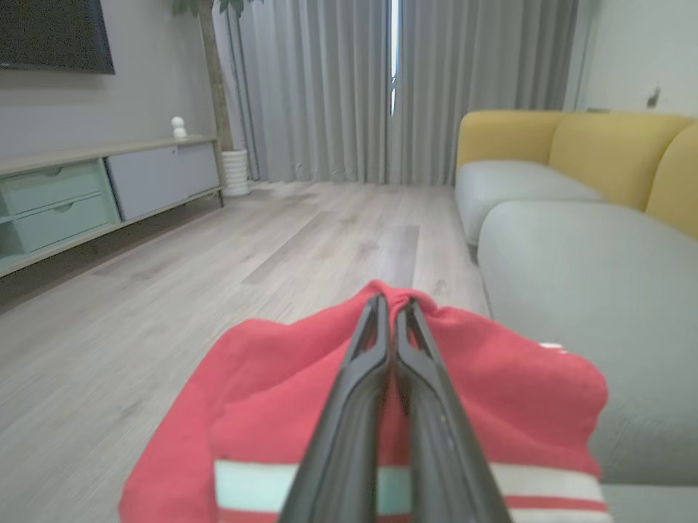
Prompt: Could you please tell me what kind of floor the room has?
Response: The room has a light, wood-look plank floor.

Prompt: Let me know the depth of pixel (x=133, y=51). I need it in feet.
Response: About 7.6 ft.

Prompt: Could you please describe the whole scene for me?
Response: A gripper is holding a piece of red fabric in the foreground of a tidy room. A sofa with a yellow back and pale grey seats is on the right, and a low cabinet stands along the wall on the left under a dark screen. Long grey curtains hang across the far end, with a potted plant in the corner.

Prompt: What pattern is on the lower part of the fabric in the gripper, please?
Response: Pale horizontal stripes

